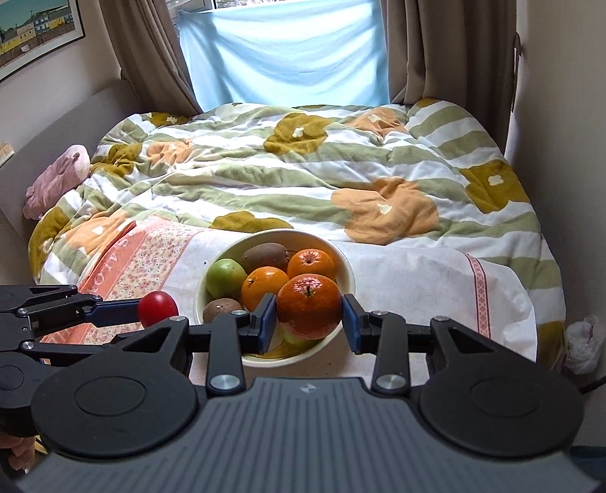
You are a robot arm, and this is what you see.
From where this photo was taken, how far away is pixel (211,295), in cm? 33 cm.
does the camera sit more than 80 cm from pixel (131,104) Yes.
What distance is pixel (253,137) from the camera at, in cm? 104 cm.
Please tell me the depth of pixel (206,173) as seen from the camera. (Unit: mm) 909 mm.
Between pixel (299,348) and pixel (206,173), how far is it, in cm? 78 cm.
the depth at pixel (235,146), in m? 1.02 m.
